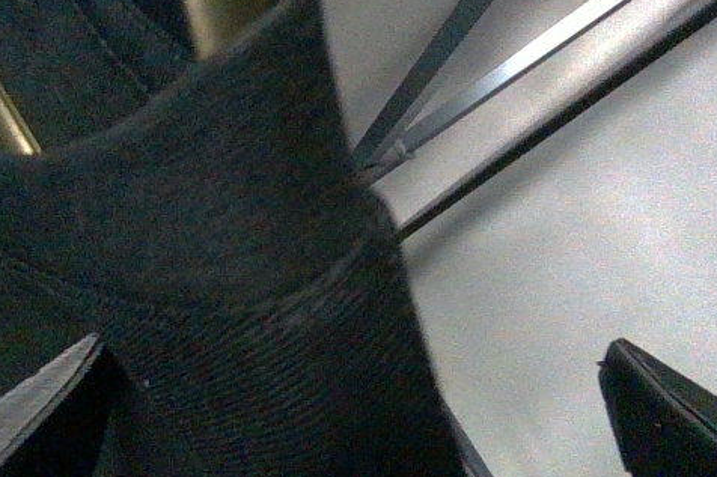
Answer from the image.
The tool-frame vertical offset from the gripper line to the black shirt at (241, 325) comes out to 3 cm up.
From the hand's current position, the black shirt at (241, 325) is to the left.
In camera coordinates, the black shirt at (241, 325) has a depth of 7 cm.
